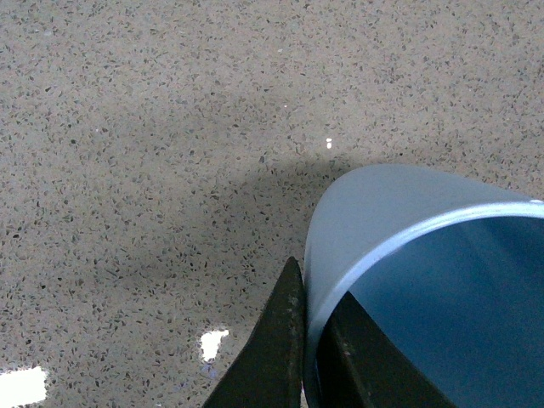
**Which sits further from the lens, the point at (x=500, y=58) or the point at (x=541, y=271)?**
Between the point at (x=541, y=271) and the point at (x=500, y=58), the greater distance from the camera belongs to the point at (x=500, y=58).

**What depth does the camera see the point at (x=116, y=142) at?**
The point at (x=116, y=142) has a depth from the camera of 19.3 cm.

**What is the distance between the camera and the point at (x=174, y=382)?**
The point at (x=174, y=382) is at a depth of 18.0 cm.

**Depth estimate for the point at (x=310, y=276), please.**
The camera depth at the point at (x=310, y=276) is 8.7 cm.

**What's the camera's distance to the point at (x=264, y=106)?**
The point at (x=264, y=106) has a depth from the camera of 20.2 cm.

